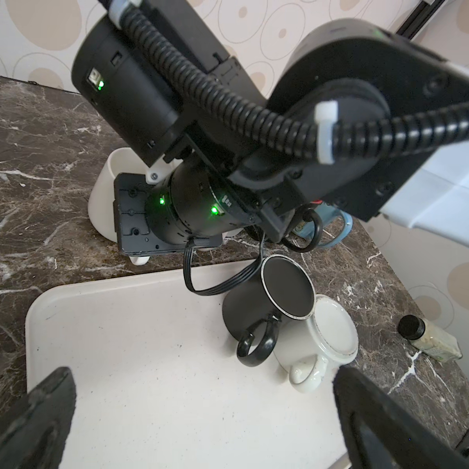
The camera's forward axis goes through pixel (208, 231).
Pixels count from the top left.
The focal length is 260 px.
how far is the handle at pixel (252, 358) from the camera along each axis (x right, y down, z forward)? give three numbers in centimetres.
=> (5.0, 12.5, 28.3)
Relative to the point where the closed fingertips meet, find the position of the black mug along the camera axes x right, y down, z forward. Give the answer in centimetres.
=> (7.5, 1.6, 19.5)
